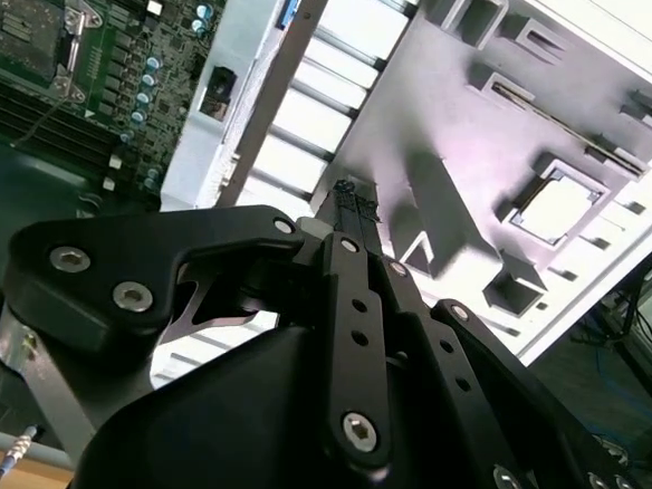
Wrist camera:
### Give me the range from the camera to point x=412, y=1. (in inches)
approximately 11.7 inches

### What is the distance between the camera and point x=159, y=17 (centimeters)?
approximately 28.6 centimeters

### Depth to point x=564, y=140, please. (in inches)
approximately 13.5 inches

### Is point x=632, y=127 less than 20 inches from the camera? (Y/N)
Y

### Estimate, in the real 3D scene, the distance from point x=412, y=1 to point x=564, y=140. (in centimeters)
approximately 15.6 centimeters

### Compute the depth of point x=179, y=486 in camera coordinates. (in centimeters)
approximately 5.2 centimeters

